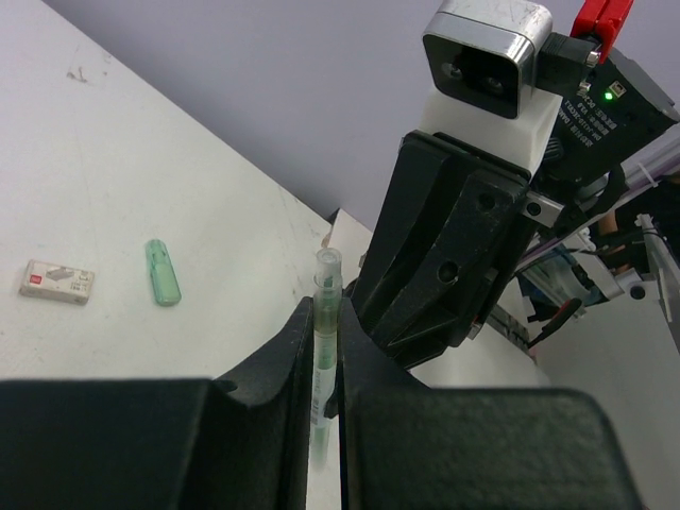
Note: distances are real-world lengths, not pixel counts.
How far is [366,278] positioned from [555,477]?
0.527 feet

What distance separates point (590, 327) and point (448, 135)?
3.10 meters

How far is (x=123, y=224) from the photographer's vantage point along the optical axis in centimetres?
48.6

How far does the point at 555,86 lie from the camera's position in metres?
0.16

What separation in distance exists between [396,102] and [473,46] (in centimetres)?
55.1

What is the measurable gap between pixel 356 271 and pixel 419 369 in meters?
0.20

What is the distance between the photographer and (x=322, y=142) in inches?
28.68

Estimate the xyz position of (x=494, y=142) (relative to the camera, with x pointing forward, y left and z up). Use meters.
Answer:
(0.181, -0.065, 0.050)

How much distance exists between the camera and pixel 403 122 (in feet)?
2.25

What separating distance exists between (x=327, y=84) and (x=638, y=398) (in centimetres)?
252.3

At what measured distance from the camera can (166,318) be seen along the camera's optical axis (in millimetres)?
455

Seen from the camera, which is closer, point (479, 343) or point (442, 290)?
point (442, 290)

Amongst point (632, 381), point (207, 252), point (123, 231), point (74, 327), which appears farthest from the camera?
point (632, 381)

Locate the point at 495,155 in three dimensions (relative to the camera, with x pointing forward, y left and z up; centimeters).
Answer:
(18.3, -6.6, 4.5)

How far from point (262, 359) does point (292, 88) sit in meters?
0.66

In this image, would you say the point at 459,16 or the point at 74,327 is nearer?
the point at 459,16

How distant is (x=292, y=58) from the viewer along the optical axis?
2.137 feet

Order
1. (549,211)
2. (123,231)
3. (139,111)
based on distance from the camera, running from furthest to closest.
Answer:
(139,111), (123,231), (549,211)

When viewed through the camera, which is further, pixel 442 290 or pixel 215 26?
pixel 215 26

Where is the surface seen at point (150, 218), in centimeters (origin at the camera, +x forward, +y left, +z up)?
(51.6, 24.6, 5.0)

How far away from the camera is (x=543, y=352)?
2992 mm

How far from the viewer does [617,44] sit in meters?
0.56

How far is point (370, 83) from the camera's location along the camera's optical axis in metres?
0.66
